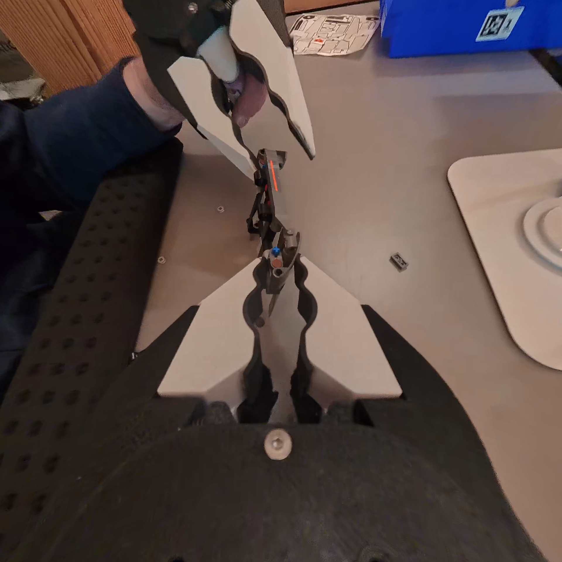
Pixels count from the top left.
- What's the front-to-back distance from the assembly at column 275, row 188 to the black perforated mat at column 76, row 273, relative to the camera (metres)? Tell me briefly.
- 0.089 m farther.
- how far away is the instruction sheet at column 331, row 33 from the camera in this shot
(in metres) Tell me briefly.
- Around 0.432 m.
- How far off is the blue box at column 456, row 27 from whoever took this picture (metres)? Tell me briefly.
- Maybe 0.332 m.
